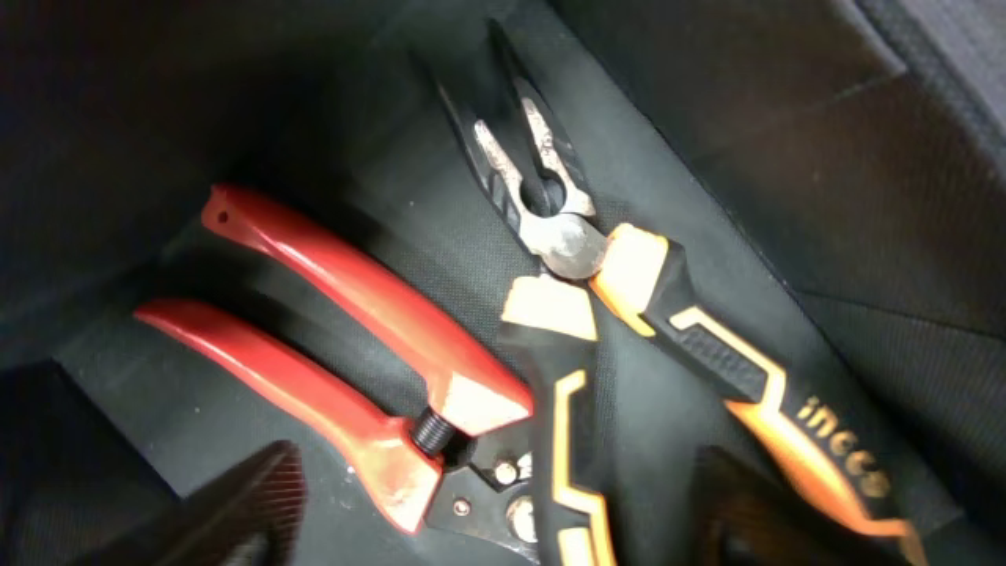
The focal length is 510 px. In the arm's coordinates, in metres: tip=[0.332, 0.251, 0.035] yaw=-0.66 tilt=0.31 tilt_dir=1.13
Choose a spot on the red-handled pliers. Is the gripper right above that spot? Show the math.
Red-handled pliers: at (469, 500)
Going straight down, the gripper lands at: (506, 412)
Offset right in the image ~ -0.009 m
Offset up in the image ~ -0.024 m
Image right, in the arm's axes = (cos(yaw), sin(yaw)) = (cos(-0.66), sin(-0.66)) = (0.790, -0.613)
Image up, in the arm's axes = (-sin(yaw), cos(yaw)) = (0.613, 0.790)
Move = offset right * image right + offset up * image up = -0.009 * (0.790, -0.613) + (-0.024) * (0.613, 0.790) = (-0.022, -0.013) m
Goal = tip + move = (0.332, 0.251) + (-0.022, -0.013) = (0.310, 0.238) m
Length of the move = sqrt((-0.022)**2 + (-0.013)**2) = 0.026 m
Lined up (within 0.02 m)? 0.026 >= 0.02, so no
